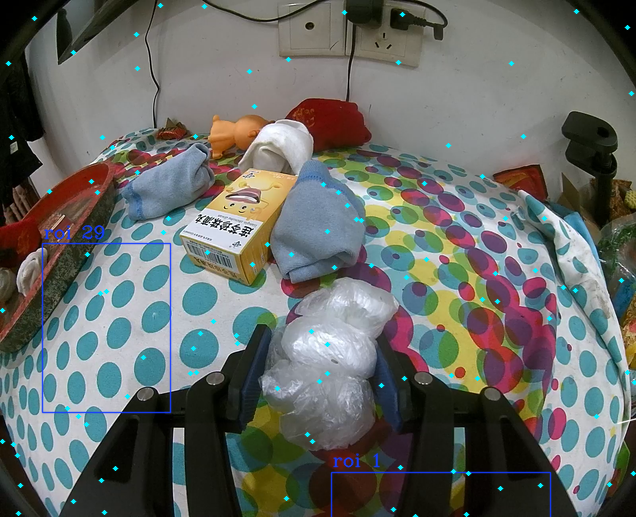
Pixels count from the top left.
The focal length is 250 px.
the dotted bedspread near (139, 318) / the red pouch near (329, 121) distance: 255 millimeters
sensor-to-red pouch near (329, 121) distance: 231 millimeters
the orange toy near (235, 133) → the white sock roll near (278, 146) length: 110 millimeters
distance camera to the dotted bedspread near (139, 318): 130 millimeters
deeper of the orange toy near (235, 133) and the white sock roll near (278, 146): the orange toy
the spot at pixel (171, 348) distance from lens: 120 millimeters
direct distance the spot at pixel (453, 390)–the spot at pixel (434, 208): 173 millimeters
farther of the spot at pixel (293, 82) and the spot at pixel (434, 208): the spot at pixel (293, 82)
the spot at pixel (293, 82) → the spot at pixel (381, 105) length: 116 millimeters
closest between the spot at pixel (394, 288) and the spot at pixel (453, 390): the spot at pixel (453, 390)
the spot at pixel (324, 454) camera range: 89 millimeters
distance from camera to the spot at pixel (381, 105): 242 millimeters
